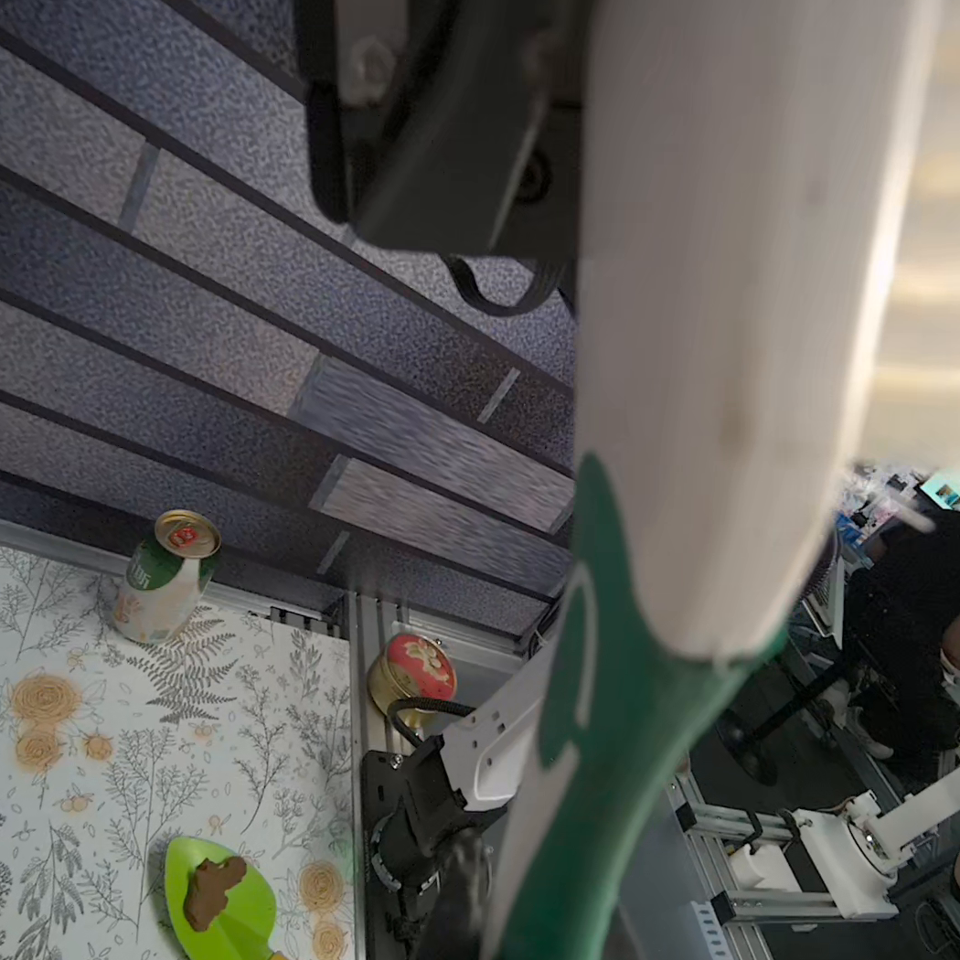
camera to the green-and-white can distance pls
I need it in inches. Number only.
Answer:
21
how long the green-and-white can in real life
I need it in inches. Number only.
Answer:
5
